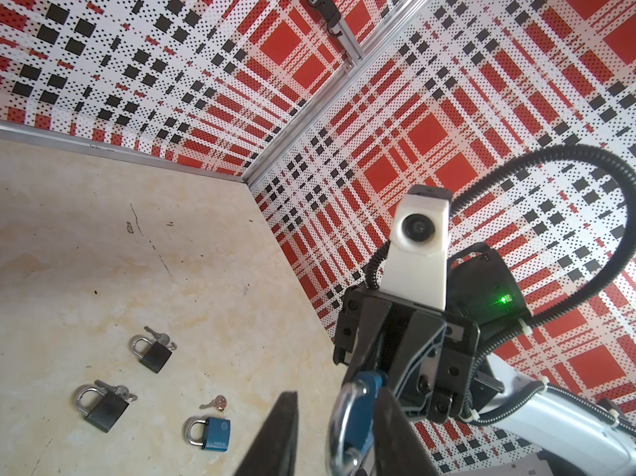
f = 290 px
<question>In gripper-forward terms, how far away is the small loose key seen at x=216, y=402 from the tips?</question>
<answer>230 mm</answer>
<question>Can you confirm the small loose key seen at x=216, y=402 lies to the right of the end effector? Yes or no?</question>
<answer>no</answer>
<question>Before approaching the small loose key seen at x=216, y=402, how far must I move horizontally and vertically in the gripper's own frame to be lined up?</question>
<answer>left by 178 mm and down by 310 mm</answer>
